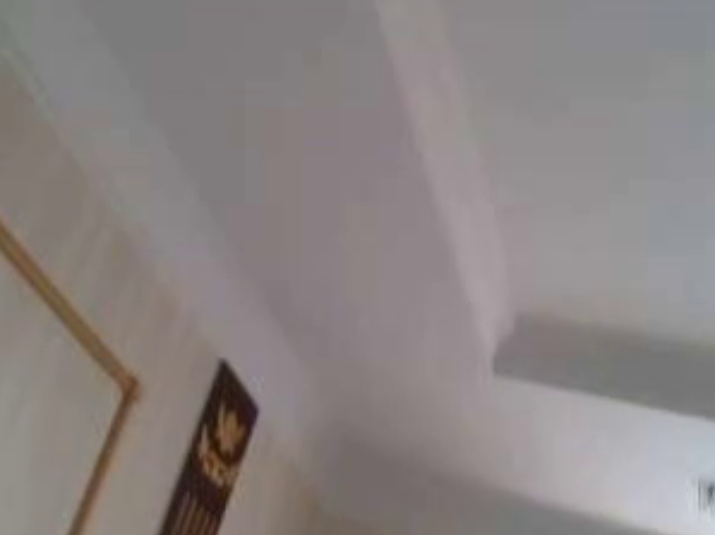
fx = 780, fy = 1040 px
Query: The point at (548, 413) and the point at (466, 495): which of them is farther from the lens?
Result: the point at (466, 495)
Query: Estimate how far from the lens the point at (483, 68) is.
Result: 6.8 ft
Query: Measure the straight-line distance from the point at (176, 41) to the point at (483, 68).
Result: 2.8 ft
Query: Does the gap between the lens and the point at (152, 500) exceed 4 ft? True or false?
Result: true
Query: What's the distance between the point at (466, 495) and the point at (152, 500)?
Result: 5.2 ft
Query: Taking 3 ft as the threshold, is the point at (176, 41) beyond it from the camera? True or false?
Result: true
